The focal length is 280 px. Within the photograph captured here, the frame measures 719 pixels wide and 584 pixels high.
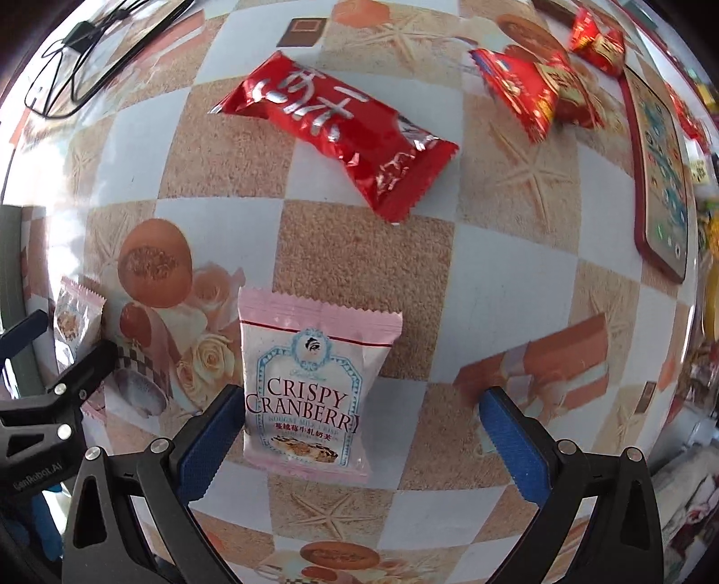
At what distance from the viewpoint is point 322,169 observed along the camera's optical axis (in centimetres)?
17.5

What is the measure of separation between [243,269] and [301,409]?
0.354ft

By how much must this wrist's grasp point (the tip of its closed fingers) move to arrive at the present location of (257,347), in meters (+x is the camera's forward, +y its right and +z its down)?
(0.006, -0.053, -0.017)

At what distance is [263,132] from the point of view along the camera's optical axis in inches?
6.68

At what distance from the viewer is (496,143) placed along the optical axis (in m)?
0.168

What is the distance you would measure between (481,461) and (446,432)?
0.057 metres

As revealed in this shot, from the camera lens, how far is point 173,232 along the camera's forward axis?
0.598 ft

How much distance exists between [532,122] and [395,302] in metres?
0.167

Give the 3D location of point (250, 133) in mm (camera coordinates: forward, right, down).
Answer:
(170, -83, -135)

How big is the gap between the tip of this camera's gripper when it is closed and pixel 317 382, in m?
0.025

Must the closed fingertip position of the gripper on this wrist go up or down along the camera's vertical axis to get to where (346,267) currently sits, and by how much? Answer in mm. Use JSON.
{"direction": "up", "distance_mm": 65}

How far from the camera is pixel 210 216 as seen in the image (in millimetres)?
181

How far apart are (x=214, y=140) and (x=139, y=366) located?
0.707 ft

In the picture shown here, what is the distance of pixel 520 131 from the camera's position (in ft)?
0.539

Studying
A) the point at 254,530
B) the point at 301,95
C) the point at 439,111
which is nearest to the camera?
the point at 301,95

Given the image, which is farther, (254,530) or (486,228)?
(254,530)

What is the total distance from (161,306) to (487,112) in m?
0.313

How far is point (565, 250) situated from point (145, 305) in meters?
0.363

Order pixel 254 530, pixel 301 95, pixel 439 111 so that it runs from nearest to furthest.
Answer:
pixel 301 95 < pixel 439 111 < pixel 254 530

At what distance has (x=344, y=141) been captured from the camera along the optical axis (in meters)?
0.140

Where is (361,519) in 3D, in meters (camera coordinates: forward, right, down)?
(0.225, 0.003, 0.214)

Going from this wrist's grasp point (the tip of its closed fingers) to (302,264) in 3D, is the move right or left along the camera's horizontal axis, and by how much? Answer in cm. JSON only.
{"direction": "left", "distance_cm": 4.0}

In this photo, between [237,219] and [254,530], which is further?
[254,530]

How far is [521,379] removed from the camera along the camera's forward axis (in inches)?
7.78

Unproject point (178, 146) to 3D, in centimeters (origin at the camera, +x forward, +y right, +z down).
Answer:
(17.0, -15.5, -14.0)

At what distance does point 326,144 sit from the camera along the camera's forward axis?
0.145 metres
